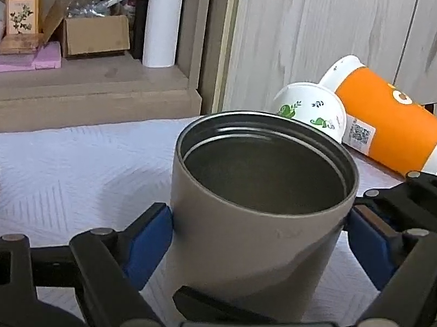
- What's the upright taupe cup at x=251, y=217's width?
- about 62 mm
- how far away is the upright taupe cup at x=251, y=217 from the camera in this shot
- about 124 mm
